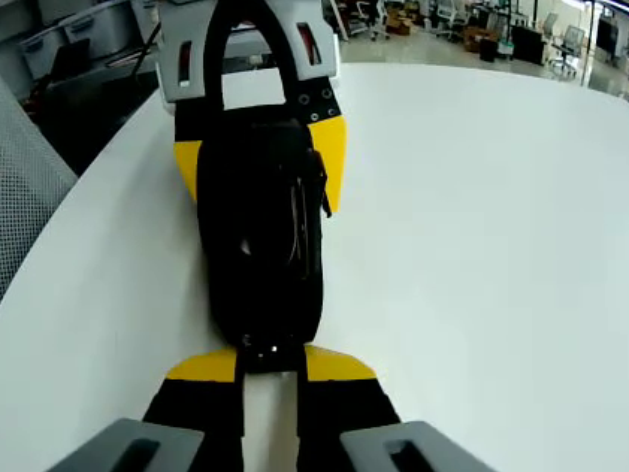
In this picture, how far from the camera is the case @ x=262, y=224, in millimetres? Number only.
111
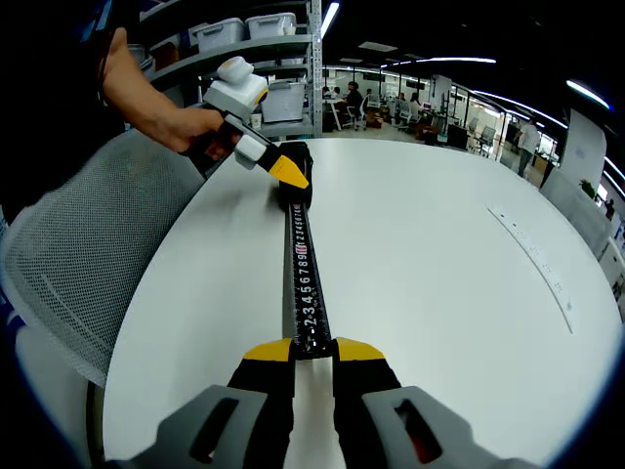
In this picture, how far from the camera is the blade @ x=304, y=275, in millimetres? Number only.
162
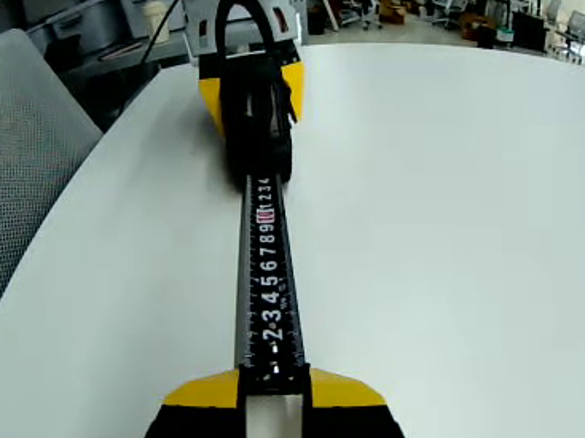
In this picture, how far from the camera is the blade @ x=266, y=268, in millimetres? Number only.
166
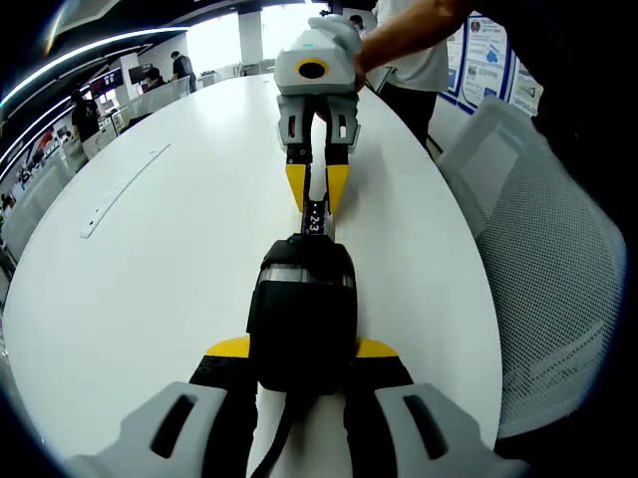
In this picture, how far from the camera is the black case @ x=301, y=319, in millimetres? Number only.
77
